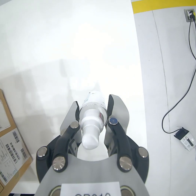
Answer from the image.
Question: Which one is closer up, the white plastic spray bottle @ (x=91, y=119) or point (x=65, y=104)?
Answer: white plastic spray bottle @ (x=91, y=119)

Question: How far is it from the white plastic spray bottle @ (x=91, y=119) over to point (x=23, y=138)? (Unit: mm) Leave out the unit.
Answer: 283

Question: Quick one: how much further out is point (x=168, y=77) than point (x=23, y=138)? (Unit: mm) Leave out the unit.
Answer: 547

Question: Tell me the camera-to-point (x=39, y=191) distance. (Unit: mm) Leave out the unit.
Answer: 48

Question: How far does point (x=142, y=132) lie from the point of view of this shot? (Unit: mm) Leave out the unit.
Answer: 251

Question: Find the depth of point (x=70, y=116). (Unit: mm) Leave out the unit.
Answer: 99

